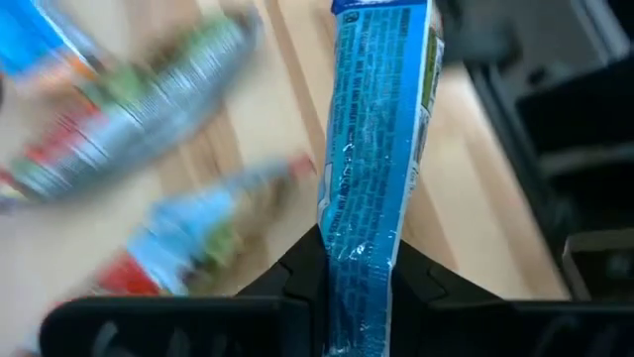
What is the depth value of the point at <502, 24>? [centimetres] No need to be exact. 20
is the point at <31, 79> nearer to camera compared to the point at <596, 79>
True or false? True
What's the z-distance of the point at <282, 137> from the camera? [centimetres] No need to be exact. 16
Distance, the point at <31, 79> to the point at <314, 157>? [centimetres] No need to be exact. 13
